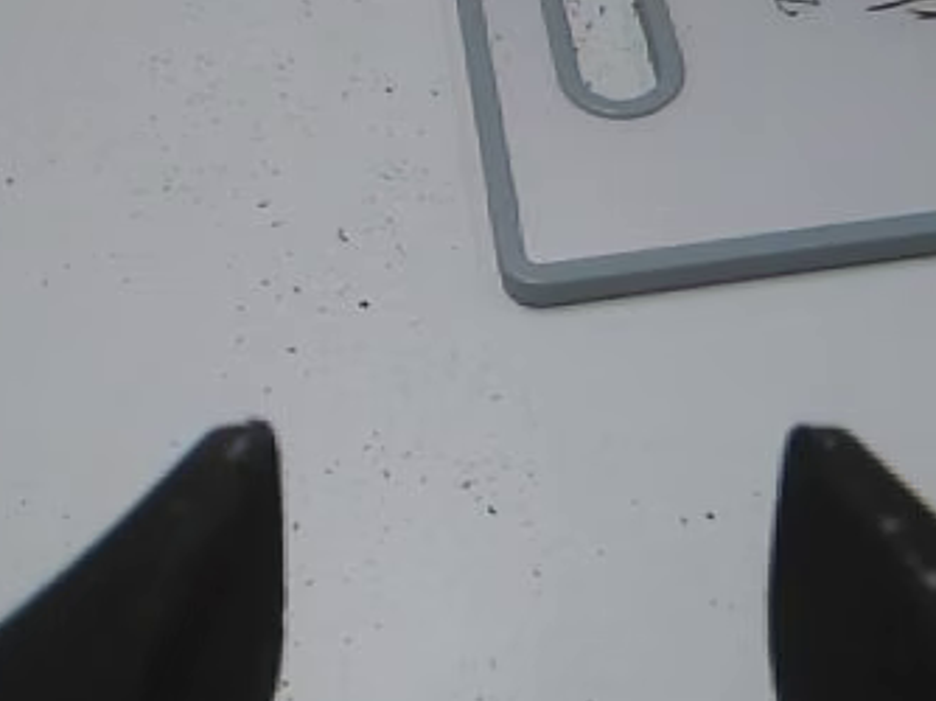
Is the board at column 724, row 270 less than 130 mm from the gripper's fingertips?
no

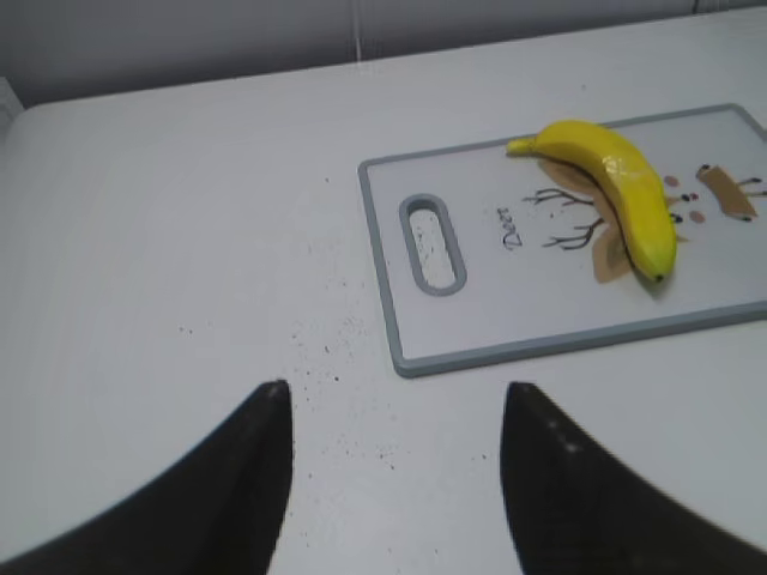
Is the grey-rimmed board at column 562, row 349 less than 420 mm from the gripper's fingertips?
yes

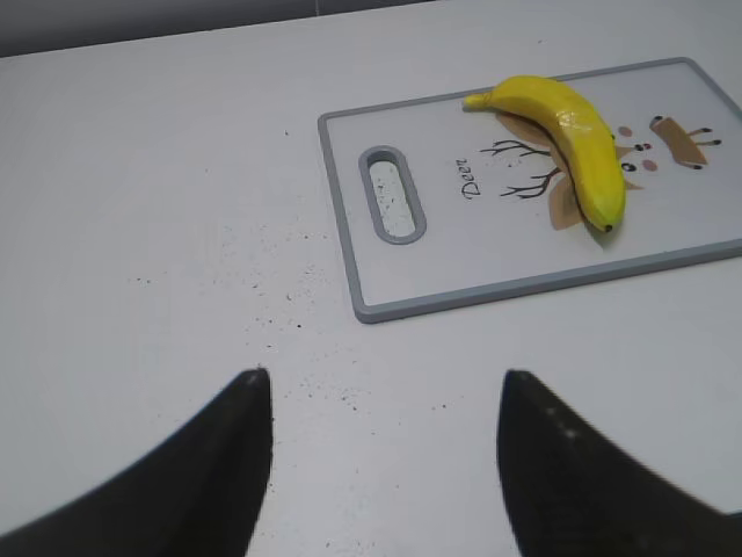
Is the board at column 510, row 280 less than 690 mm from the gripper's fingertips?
yes

